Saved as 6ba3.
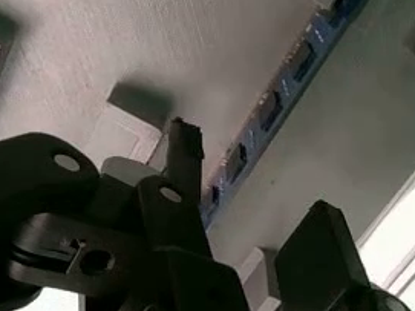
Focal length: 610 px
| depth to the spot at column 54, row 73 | 17.5 centimeters |
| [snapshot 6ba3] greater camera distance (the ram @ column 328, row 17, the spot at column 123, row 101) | the spot at column 123, row 101 |
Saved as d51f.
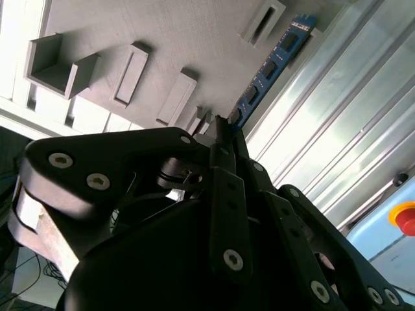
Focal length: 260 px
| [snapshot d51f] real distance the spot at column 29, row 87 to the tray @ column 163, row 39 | 14.7 centimeters |
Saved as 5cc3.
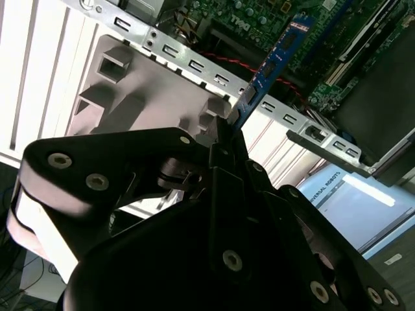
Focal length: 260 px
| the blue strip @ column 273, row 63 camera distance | 14.2 centimeters |
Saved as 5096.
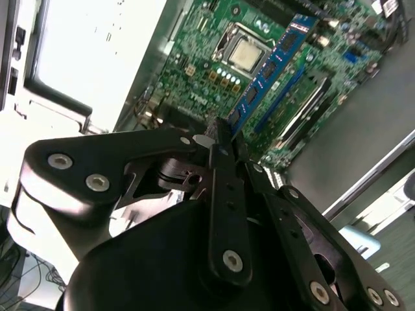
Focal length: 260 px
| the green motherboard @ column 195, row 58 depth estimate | 34.1 centimeters |
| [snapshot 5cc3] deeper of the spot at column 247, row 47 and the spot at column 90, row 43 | the spot at column 90, row 43 |
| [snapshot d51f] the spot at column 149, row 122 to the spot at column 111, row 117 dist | 4.2 centimeters |
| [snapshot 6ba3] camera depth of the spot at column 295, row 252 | 14.9 centimeters |
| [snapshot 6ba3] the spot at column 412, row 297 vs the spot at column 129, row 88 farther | the spot at column 412, row 297 |
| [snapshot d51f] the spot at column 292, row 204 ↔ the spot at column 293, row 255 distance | 4.5 centimeters |
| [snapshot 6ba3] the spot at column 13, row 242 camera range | 10.1 centimeters |
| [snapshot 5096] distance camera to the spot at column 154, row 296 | 5.7 centimeters |
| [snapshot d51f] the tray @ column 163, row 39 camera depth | 22.0 centimeters |
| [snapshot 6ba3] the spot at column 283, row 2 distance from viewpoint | 16.6 centimeters |
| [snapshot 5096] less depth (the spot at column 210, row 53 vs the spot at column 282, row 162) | the spot at column 210, row 53 |
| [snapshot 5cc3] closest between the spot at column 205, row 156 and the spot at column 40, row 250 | the spot at column 40, row 250 |
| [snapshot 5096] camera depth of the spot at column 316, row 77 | 30.2 centimeters |
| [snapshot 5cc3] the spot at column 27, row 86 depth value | 38.2 centimeters |
